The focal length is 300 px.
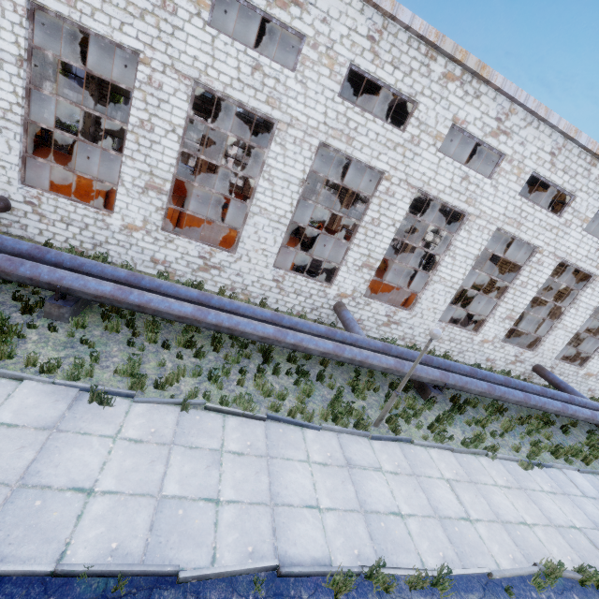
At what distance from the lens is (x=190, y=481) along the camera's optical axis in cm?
541

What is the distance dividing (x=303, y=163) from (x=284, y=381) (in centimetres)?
784

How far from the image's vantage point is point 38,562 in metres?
3.83

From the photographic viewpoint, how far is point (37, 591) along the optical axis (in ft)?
11.8

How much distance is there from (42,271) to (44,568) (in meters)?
6.10

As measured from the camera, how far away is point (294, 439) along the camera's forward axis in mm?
7227

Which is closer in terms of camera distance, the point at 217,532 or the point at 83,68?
the point at 217,532

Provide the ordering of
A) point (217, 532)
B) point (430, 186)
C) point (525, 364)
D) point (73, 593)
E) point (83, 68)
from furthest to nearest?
point (525, 364) > point (430, 186) > point (83, 68) > point (217, 532) > point (73, 593)

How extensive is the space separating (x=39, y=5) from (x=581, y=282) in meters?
25.8

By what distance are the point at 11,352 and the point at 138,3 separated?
32.8 ft

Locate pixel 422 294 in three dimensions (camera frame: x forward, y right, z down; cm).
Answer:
(1458, 599, -25)

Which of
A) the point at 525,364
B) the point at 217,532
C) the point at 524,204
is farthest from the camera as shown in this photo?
the point at 525,364

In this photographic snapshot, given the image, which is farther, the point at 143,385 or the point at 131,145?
the point at 131,145

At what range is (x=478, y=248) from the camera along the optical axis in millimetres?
13914

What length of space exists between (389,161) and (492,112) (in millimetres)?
4284

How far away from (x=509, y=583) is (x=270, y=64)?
14.8 metres

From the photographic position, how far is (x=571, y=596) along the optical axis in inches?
249

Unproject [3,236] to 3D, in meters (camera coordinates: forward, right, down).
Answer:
(7.80, -7.71, -1.64)

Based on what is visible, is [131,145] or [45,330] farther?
[131,145]

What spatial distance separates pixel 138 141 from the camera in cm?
1002

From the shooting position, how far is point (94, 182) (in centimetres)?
1287

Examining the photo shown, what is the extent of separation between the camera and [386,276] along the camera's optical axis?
17.5 meters

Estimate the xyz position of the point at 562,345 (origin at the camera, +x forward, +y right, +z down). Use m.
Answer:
(17.66, 15.48, 2.73)
